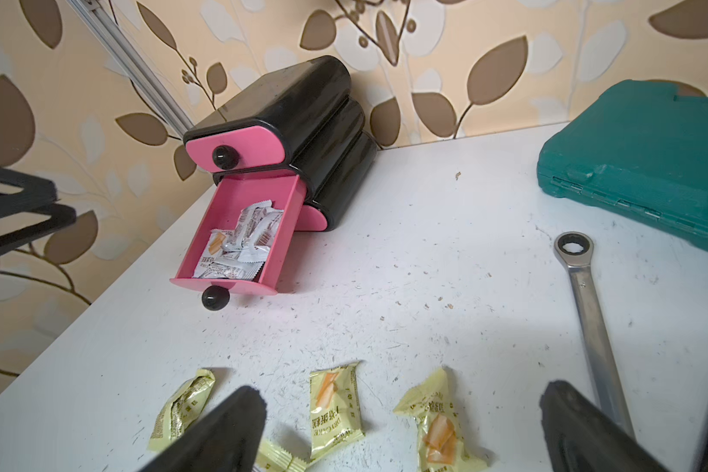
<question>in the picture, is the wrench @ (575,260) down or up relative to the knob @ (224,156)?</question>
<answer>Down.</answer>
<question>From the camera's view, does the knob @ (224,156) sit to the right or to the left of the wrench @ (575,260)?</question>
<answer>Left.</answer>
